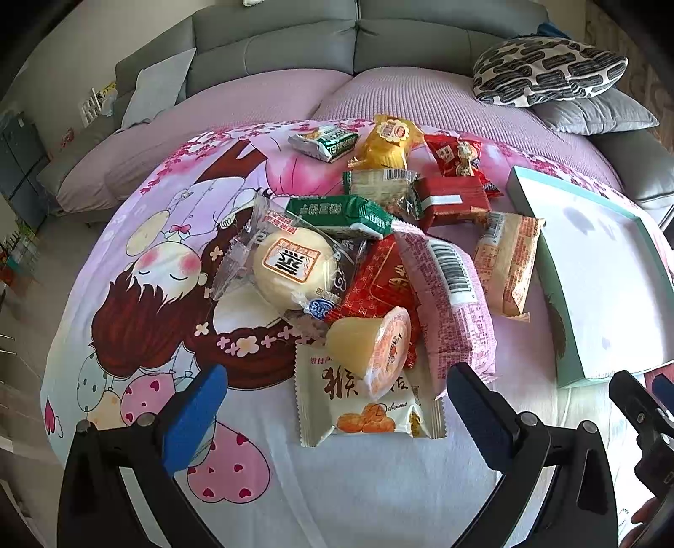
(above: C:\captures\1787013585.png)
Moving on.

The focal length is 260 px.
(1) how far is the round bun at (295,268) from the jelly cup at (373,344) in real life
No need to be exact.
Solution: about 0.07 meters
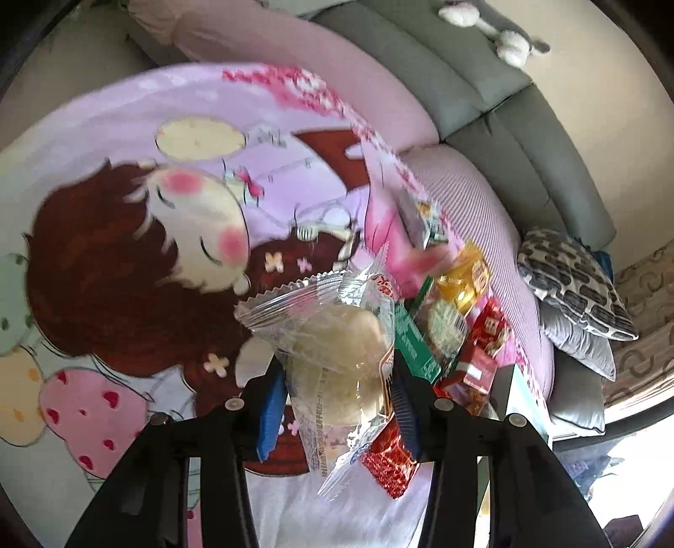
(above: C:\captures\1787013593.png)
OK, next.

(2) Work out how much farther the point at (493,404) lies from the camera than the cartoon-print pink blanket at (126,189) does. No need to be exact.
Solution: about 0.15 meters
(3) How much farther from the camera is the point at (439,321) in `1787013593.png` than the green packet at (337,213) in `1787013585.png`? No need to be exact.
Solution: 0.05 meters
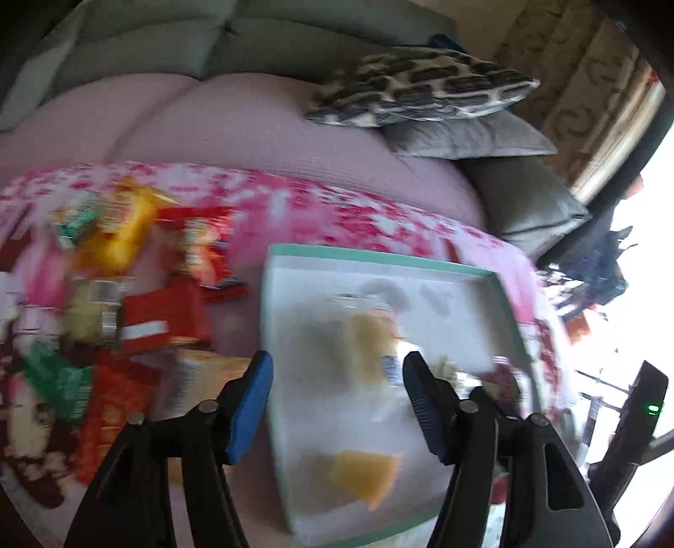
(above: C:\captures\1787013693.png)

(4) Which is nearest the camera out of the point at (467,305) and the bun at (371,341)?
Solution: the bun at (371,341)
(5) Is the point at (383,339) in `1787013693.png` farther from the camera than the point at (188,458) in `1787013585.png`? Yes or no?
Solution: yes
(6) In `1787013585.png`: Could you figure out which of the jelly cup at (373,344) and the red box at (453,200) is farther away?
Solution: the red box
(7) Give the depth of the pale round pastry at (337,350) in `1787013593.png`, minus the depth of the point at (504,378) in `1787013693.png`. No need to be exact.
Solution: -0.11 meters
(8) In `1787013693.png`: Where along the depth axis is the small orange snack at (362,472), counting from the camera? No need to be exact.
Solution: about 0.13 meters
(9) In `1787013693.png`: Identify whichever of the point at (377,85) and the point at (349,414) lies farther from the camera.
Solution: the point at (377,85)
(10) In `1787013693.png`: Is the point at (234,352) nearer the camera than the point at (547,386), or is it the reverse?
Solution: the point at (234,352)
